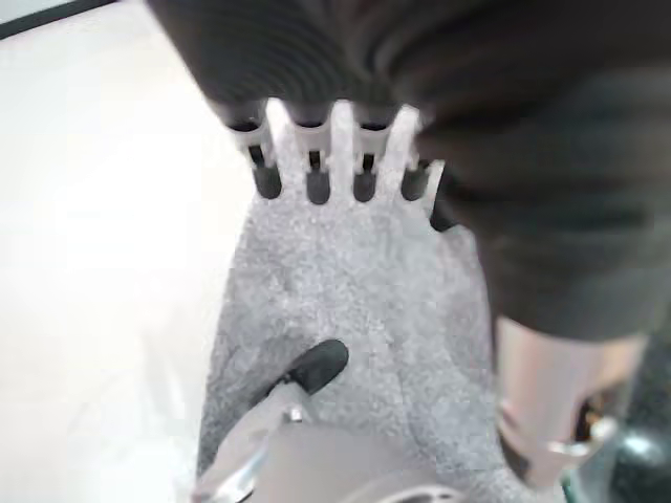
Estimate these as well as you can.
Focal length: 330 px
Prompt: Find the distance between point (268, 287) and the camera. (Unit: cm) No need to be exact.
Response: approx. 61 centimetres

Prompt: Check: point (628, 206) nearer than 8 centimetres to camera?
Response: yes

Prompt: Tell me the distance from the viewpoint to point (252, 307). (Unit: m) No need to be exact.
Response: approx. 0.60 metres

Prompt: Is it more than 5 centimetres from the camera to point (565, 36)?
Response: no

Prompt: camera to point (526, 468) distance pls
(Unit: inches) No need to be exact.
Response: approx. 4 inches

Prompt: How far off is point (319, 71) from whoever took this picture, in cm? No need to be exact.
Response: approx. 7 centimetres

